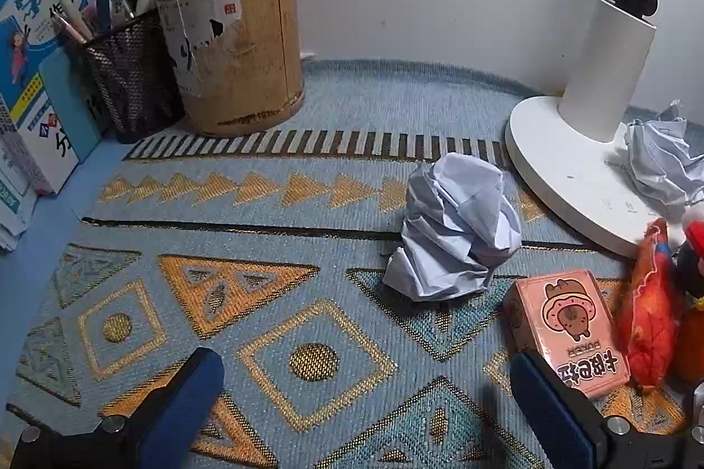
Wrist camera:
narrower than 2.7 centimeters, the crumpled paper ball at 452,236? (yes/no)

No.

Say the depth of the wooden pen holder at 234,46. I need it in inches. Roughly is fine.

6 inches.

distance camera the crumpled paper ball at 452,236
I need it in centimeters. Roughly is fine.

13 centimeters.

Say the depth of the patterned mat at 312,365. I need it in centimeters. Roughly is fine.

13 centimeters.

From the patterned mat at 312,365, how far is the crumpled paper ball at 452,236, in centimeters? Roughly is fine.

7 centimeters.

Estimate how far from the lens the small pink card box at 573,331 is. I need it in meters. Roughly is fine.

0.11 meters.

